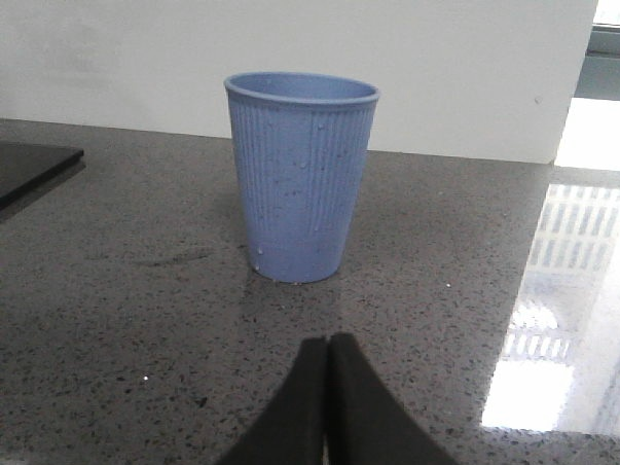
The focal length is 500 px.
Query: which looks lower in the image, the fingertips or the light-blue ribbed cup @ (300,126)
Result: The fingertips are lower in the image.
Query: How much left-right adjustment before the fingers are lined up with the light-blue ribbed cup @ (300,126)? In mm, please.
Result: It's 14 mm left.
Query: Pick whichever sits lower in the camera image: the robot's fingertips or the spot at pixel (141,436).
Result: The spot at pixel (141,436) is lower in the camera image.
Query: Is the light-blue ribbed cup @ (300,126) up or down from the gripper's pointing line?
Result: You'd move up.
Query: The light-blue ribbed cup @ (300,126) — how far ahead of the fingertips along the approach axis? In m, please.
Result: About 0.142 m along the axis.
